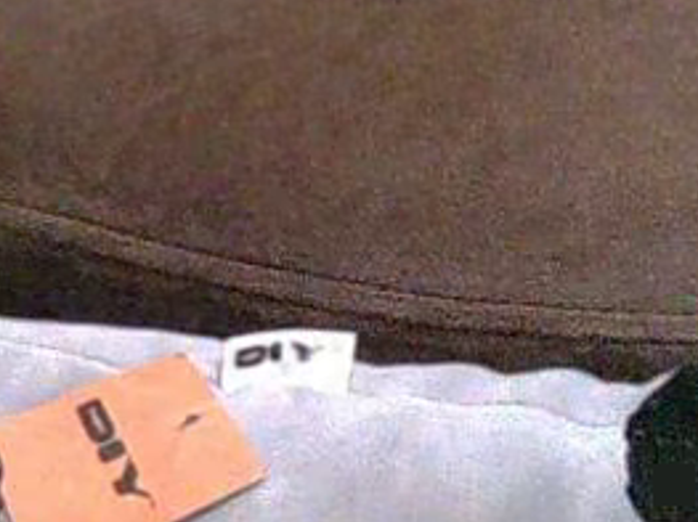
Q: From where this photo was taken, how far away is the orange tag at (120,462)? (Unit: mm) No need to be exact.
A: 222mm.
Q: Point (62,35) or point (635,208): which one is nearer the camera?
A: Point (635,208).
Q: Has point (457,295) got more than 600mm of space between it and the camera? (yes/no)
A: No.
